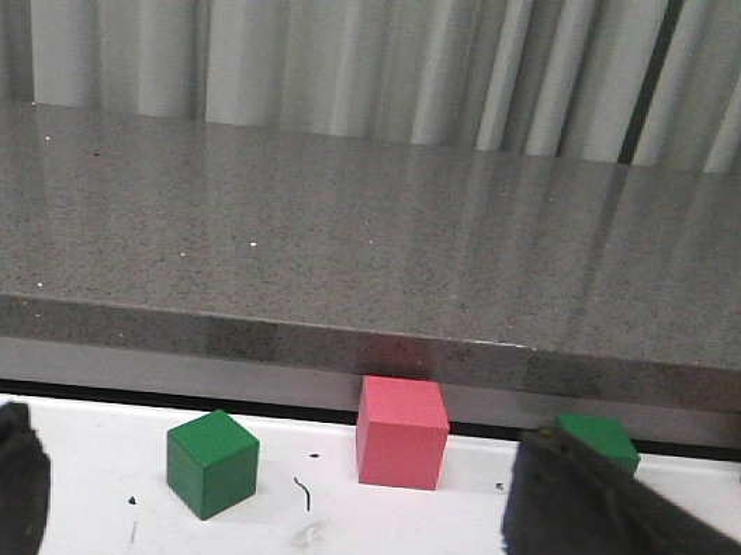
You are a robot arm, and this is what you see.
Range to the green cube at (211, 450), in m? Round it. The green cube at (211, 450) is at a depth of 0.47 metres.
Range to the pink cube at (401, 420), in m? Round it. The pink cube at (401, 420) is at a depth of 0.50 metres.
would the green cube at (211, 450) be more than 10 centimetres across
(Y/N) N
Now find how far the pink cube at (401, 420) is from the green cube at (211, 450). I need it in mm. The green cube at (211, 450) and the pink cube at (401, 420) sit about 139 millimetres from each other.
